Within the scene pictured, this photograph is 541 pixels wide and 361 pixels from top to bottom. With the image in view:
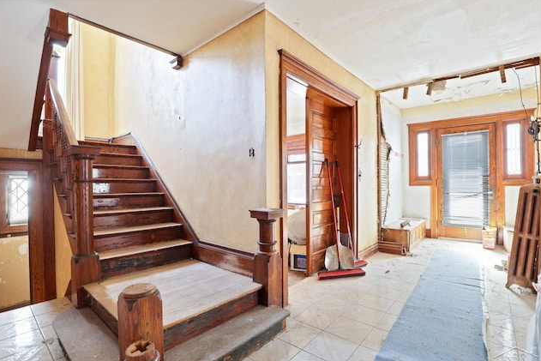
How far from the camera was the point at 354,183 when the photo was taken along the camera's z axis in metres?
3.67

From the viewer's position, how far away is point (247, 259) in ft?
7.65

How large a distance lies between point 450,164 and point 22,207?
8.25 metres

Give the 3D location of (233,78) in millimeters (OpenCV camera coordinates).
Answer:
(-350, -966, 2492)

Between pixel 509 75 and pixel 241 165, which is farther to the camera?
pixel 509 75

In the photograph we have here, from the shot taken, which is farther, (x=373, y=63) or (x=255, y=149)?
(x=373, y=63)

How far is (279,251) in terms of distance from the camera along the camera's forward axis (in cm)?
239

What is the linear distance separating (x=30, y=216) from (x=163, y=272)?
6.87ft

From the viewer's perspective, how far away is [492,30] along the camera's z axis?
2.71 metres

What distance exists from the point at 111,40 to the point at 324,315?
591 centimetres

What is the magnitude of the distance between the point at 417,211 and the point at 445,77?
277 centimetres

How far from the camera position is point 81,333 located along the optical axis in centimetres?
168

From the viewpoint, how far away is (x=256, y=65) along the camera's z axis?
2.30 meters

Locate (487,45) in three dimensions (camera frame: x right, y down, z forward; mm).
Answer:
(2480, -1540, 3026)

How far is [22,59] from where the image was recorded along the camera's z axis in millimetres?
2457

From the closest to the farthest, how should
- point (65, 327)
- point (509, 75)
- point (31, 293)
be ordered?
point (65, 327) < point (31, 293) < point (509, 75)

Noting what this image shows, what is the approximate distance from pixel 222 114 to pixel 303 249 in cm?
205

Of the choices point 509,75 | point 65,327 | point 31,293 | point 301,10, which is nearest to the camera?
point 65,327

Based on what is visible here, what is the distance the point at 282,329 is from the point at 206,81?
2.44 m

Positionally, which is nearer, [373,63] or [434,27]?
[434,27]

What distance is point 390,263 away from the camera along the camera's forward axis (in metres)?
3.72

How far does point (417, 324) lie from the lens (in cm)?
214

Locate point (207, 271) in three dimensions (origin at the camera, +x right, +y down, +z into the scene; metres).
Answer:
(-0.59, 0.85, 2.45)
